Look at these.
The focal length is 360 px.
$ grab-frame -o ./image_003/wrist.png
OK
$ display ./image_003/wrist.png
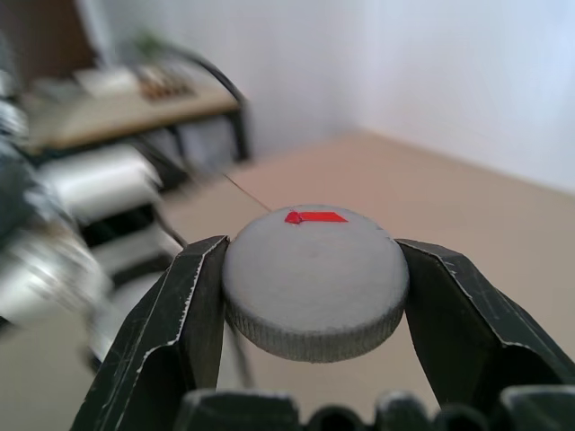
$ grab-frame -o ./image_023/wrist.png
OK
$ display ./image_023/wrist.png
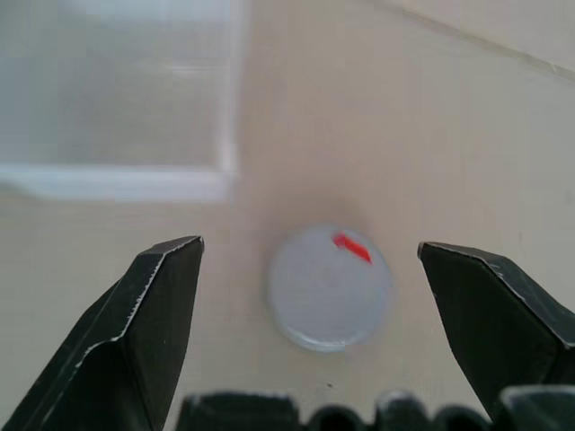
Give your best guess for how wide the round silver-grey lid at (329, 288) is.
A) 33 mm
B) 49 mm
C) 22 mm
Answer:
B
